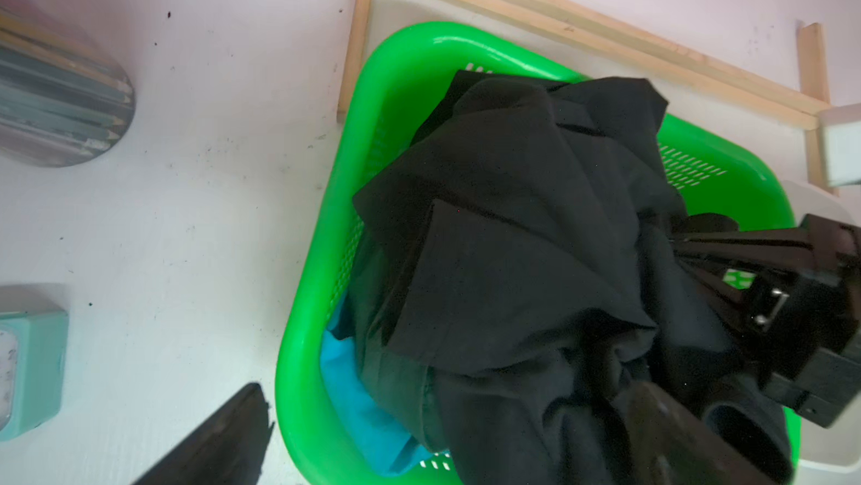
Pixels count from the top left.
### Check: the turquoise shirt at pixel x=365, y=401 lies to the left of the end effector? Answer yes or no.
yes

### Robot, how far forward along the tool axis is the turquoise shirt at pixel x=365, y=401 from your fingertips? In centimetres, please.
6.4 cm

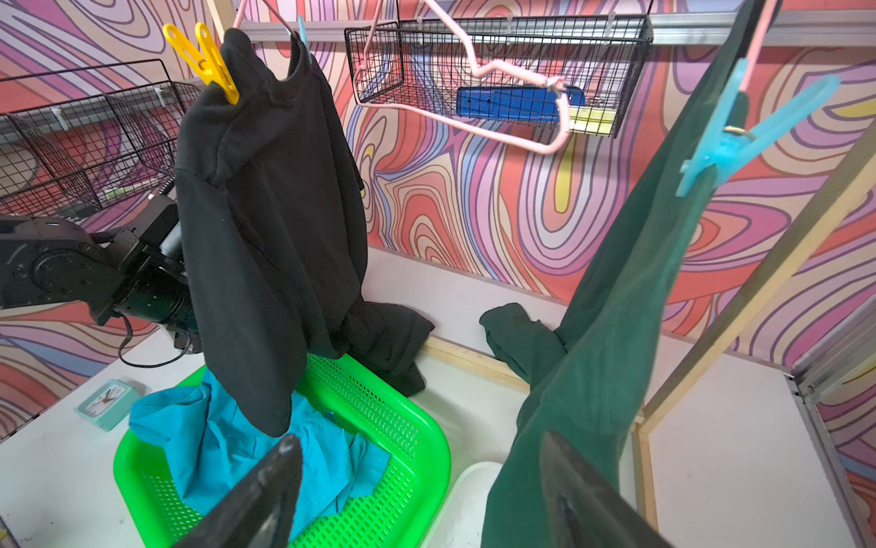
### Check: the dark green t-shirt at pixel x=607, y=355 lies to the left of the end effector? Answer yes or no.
no

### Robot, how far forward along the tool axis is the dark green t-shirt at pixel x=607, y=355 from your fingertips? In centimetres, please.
5.1 cm

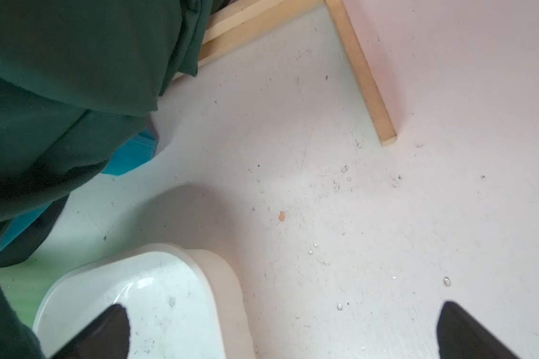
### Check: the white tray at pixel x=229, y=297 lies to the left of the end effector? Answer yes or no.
yes

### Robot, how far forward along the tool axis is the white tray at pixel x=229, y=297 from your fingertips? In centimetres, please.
10.0 cm

